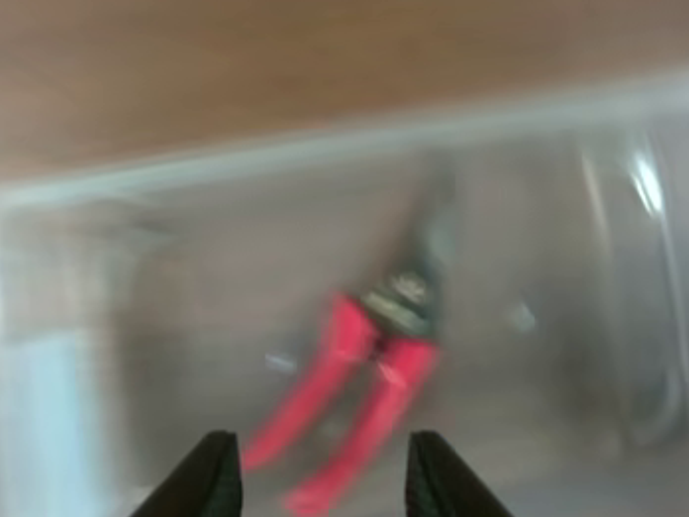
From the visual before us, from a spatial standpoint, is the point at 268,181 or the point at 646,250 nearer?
the point at 268,181

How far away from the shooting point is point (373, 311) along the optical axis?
314 millimetres

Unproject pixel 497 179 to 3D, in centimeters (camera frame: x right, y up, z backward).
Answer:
(7.6, 3.9, -31.9)

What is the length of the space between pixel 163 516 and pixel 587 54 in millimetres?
319

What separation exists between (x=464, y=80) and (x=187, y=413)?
21.0 cm

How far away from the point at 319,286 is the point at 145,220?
0.290ft

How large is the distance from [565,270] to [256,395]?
0.164 metres

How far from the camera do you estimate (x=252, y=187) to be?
0.307 m

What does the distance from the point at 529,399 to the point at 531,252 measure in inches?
2.87

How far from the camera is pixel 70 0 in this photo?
29.6cm

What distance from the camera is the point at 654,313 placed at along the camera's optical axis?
13.00 inches

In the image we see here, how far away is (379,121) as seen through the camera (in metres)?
0.312

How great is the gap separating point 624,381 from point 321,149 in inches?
7.55

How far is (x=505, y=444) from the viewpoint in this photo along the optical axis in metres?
0.324

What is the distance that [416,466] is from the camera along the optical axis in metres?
0.087

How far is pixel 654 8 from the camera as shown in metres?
0.325

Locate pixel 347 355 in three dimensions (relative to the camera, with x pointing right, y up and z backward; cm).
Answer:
(0.1, -4.7, -31.3)

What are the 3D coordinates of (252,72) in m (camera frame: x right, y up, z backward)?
(-0.044, 0.090, -0.306)

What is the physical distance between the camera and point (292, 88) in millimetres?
308
